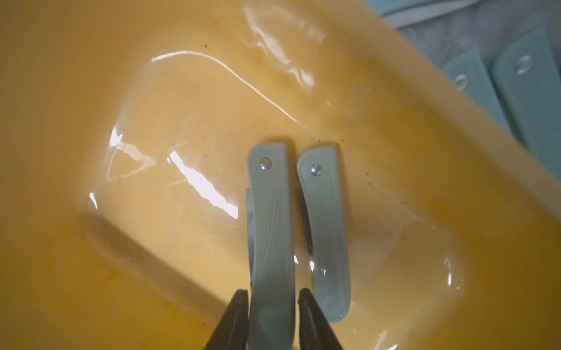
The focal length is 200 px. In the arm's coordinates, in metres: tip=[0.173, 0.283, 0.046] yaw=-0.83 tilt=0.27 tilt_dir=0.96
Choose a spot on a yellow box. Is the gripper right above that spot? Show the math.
Yellow box: at (91, 90)
Spot straight below the gripper: (273, 296)
Offset right in the image: about -0.087 m
Offset up in the image: about 0.090 m
Image right, in the arm's axes = (cos(yaw), sin(yaw)) = (cos(-0.83), sin(-0.83)) = (0.675, -0.738)
Image up, in the arm's axes = (-sin(yaw), cos(yaw)) = (0.738, 0.675)
Move = offset right * image right + offset up * image up = -0.087 * (0.675, -0.738) + 0.090 * (0.738, 0.675) = (0.008, 0.125) m
Goal = tip + move = (0.173, 0.283) + (0.008, 0.125) = (0.181, 0.408) m
Distance to move = sqrt(0.008^2 + 0.125^2) = 0.125 m
Lined up (within 0.02 m)? 0.125 >= 0.02, so no
